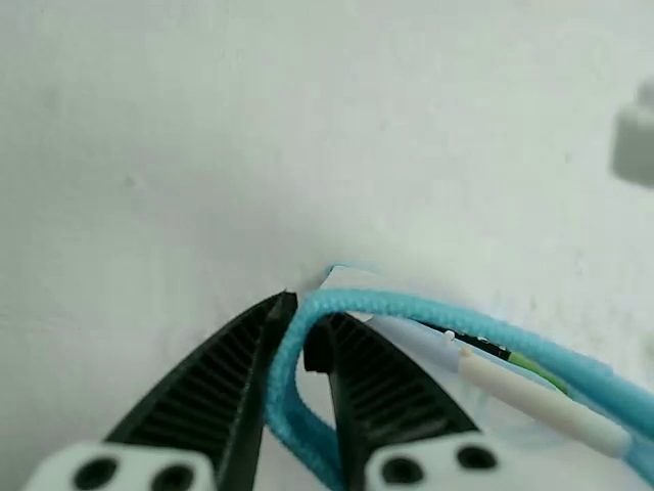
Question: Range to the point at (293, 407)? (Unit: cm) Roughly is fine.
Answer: 12 cm.

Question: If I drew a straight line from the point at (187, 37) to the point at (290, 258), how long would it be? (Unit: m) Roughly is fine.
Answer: 0.14 m.

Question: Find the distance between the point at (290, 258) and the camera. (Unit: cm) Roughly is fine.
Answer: 27 cm.

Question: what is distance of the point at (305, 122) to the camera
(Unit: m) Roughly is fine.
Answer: 0.27 m.

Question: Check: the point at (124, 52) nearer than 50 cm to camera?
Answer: Yes.

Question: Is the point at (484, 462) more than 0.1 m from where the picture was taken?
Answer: No.

